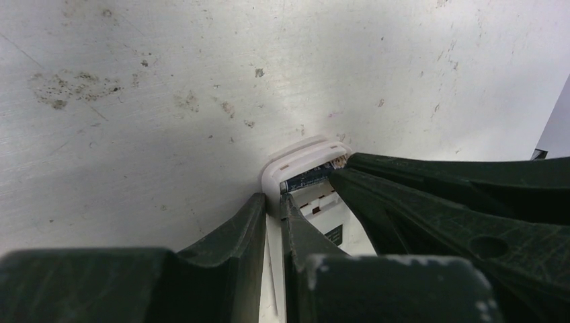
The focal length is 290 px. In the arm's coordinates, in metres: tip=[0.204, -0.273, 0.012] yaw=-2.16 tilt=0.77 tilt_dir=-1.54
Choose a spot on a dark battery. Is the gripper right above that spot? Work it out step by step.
Dark battery: at (315, 175)
Where the gripper would land: (266, 193)
Offset right in the image ~ 0.024 m
Offset up in the image ~ 0.008 m
Image right, in the arm's axes = (cos(yaw), sin(yaw)) = (cos(-2.16), sin(-2.16)) = (-0.556, -0.831)
Image up, in the arm's axes = (-sin(yaw), cos(yaw)) = (0.831, -0.556)
Move = offset right * image right + offset up * image up = 0.024 * (-0.556, -0.831) + 0.008 * (0.831, -0.556) = (-0.007, -0.024) m
New position = tip + move = (0.204, -0.273) + (-0.007, -0.024) = (0.197, -0.297) m
Distance to move = sqrt((-0.007)**2 + (-0.024)**2) = 0.025 m
Lined up (within 0.02 m)? 0.025 >= 0.02, so no
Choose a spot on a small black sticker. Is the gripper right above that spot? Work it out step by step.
Small black sticker: at (335, 231)
Where the gripper would land: (266, 193)
Offset right in the image ~ 0.046 m
Offset up in the image ~ -0.043 m
Image right, in the arm's axes = (cos(yaw), sin(yaw)) = (cos(-2.16), sin(-2.16)) = (-0.556, -0.831)
Image up, in the arm's axes = (-sin(yaw), cos(yaw)) = (0.831, -0.556)
Move = offset right * image right + offset up * image up = 0.046 * (-0.556, -0.831) + (-0.043) * (0.831, -0.556) = (-0.061, -0.014) m
New position = tip + move = (0.204, -0.273) + (-0.061, -0.014) = (0.143, -0.287) m
Distance to move = sqrt((-0.061)**2 + (-0.014)**2) = 0.063 m
Lined up (within 0.02 m)? 0.063 >= 0.02, so no
